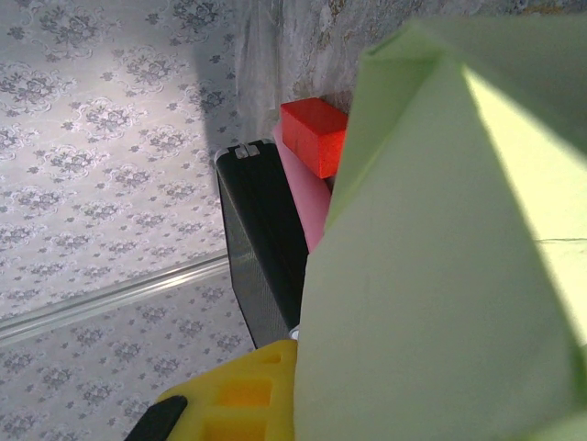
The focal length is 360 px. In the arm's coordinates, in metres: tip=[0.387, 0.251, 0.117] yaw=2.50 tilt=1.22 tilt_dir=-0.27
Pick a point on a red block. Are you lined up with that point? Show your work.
Red block: pixel (315, 126)
Going straight down, the gripper lands at: (571, 245)
Gap right in the image ≈ -0.134 m
Gap up in the image ≈ -0.021 m (as if seen from straight overhead; perspective puts the point's pixel above the landing spot)
Image right, in the arm's axes = (cos(yaw), sin(yaw)) = (cos(2.50), sin(2.50)) = (-0.801, 0.598)
Image up, in the arm's axes = (-sin(yaw), cos(yaw)) = (-0.598, -0.801)
Move = gap right · image right + gap up · image up = -0.134 · (-0.801, 0.598) + (-0.021) · (-0.598, -0.801) = (0.120, -0.063) m
Target = tip + move = (0.387, 0.251) + (0.120, -0.063) = (0.507, 0.188) m
Distance to move = √(0.120² + (-0.063)²) = 0.136 m
Lined up (within 0.02 m)? 0.136 ≥ 0.02, so no
